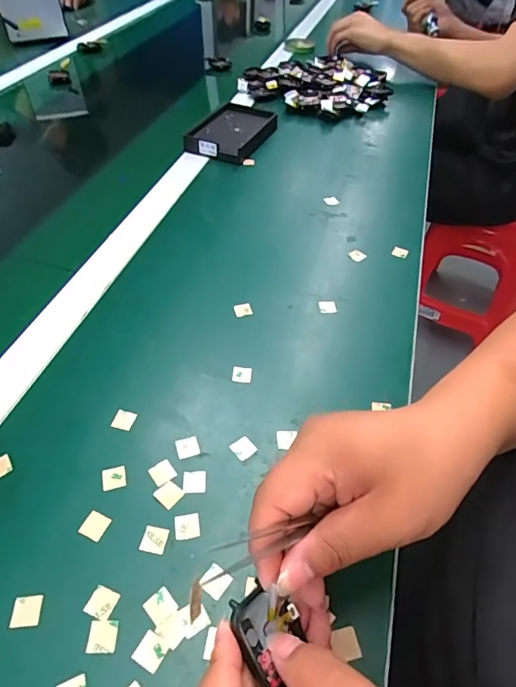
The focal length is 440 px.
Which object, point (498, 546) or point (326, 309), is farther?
point (326, 309)

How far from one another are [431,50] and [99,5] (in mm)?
1893

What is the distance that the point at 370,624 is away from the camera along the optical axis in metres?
0.258

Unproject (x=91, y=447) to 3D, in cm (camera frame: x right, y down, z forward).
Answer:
(-12.3, 7.7, 32.9)

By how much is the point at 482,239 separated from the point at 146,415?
3.637ft

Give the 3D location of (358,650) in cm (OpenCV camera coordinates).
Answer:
(5.7, 17.3, 25.0)

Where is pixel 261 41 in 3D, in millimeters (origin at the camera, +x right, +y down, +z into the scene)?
(8, -750, 1104)

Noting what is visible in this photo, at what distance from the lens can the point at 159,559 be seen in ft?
0.913

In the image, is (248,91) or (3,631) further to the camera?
(248,91)

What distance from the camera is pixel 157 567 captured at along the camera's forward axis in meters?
0.275

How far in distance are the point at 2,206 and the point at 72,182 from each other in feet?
1.146

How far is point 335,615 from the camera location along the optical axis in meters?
0.261

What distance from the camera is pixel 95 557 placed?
0.278 metres

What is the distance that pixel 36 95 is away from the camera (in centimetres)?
105.9

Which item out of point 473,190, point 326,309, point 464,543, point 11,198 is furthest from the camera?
point 11,198

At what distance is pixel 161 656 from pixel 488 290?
1596mm

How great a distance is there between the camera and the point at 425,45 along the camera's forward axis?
81.5cm

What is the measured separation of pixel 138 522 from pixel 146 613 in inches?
2.11

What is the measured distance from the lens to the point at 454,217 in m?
1.137

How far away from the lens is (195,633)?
0.252m

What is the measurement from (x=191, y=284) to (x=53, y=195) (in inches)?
68.51

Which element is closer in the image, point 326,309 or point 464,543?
point 464,543

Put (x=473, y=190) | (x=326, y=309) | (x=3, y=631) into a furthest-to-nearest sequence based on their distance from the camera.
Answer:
(x=473, y=190) > (x=326, y=309) > (x=3, y=631)
